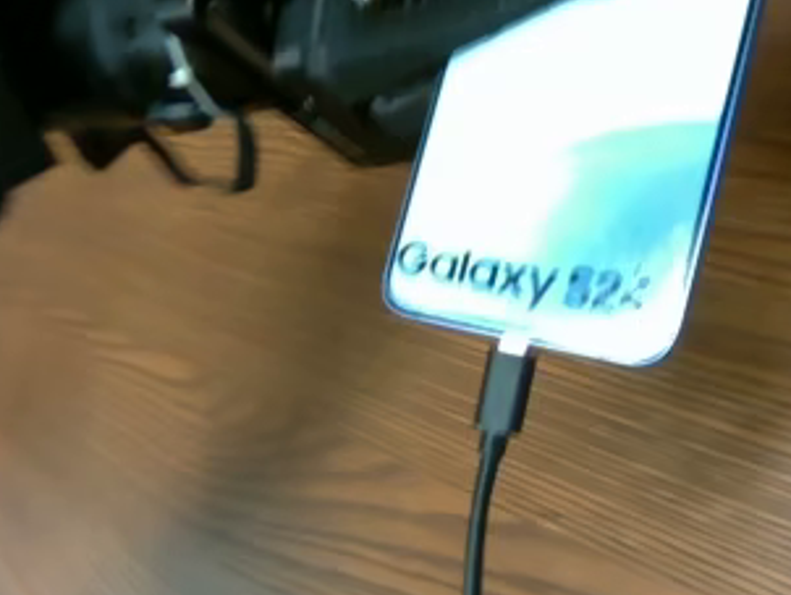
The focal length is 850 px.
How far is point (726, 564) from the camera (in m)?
0.276
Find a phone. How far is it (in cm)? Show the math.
Location: (569, 163)
Edge pixels: (452, 64), (729, 134)
Apparent size = √((729 - 452)² + (134 - 64)²) = 286 px
Physical size ≈ 7.1 cm
Depth = focal length × physical size / apparent size = 850 × 7.1 / 286 = 21.1 cm
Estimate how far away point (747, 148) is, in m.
0.306
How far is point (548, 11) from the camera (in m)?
0.208
